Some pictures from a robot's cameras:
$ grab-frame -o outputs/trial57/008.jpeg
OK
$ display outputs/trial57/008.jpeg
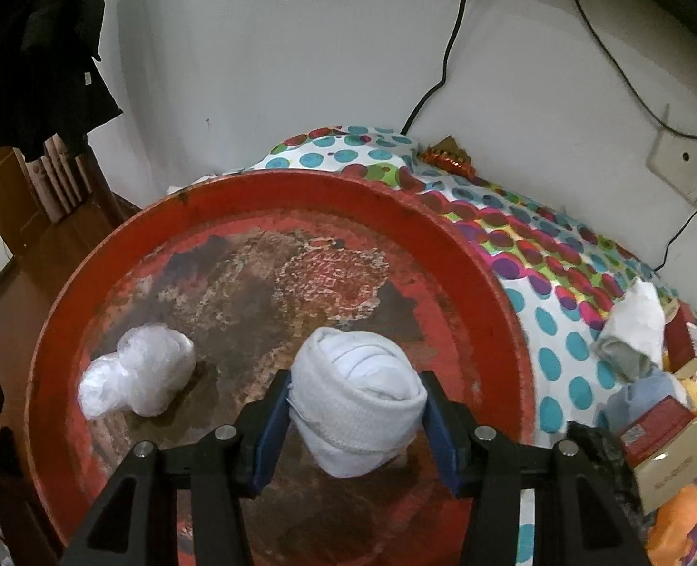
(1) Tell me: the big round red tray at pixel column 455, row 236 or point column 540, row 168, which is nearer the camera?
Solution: the big round red tray at pixel column 455, row 236
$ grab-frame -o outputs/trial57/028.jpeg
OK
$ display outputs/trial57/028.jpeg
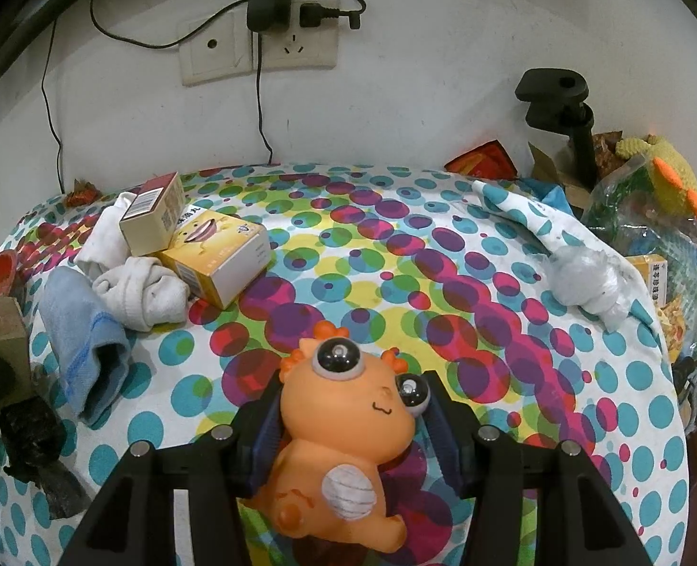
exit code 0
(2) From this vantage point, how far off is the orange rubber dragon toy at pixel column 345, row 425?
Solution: 80 millimetres
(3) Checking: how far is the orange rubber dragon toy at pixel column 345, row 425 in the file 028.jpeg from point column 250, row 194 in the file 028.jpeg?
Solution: 247 millimetres
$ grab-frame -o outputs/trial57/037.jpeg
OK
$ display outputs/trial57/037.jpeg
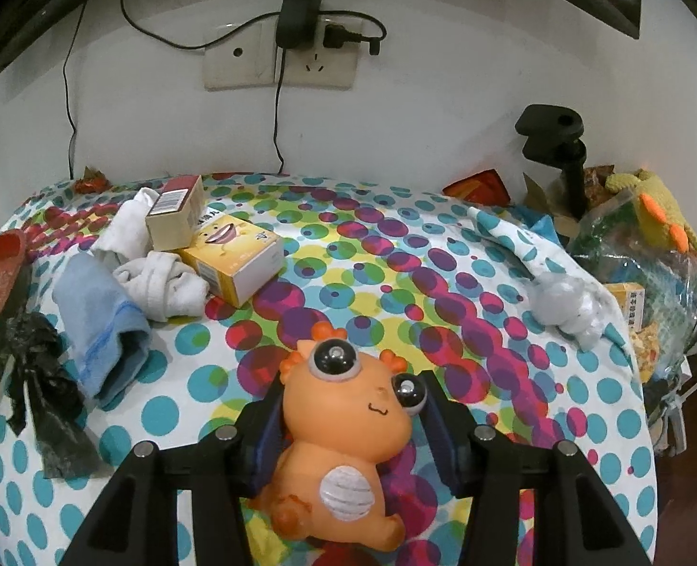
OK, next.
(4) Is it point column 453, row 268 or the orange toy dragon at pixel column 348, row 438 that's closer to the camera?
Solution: the orange toy dragon at pixel column 348, row 438
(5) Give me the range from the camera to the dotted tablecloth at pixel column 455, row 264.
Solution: 245 millimetres
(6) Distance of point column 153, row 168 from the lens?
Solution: 320 millimetres
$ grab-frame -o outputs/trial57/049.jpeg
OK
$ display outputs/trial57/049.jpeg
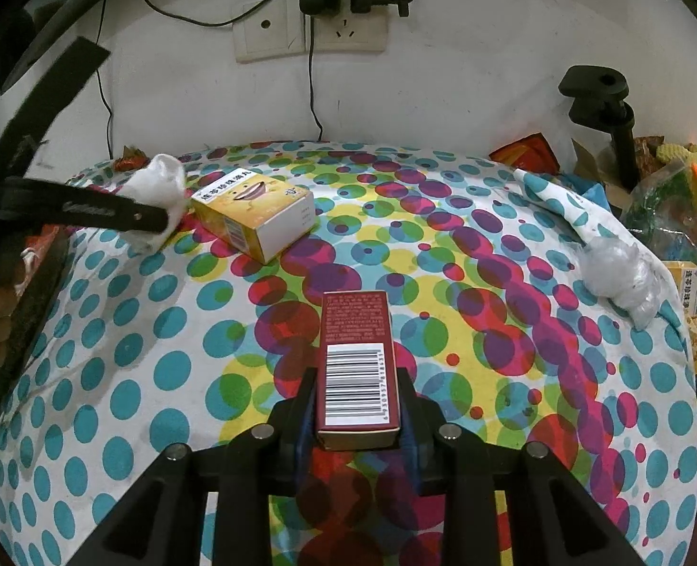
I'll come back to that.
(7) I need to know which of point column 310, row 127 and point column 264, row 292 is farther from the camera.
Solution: point column 310, row 127
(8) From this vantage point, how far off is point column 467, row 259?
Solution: 182 millimetres
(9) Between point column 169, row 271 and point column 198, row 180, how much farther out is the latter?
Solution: 98 millimetres
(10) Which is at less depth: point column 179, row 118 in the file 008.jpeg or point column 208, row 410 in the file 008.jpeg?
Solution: point column 208, row 410 in the file 008.jpeg
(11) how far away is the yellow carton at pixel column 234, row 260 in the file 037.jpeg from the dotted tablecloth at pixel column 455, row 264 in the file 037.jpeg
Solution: 180 millimetres
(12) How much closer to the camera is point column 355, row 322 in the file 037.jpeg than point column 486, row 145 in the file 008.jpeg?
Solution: 104 millimetres
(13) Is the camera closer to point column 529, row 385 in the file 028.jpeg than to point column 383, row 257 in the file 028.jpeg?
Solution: yes
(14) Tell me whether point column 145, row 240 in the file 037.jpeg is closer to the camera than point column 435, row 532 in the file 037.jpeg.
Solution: no
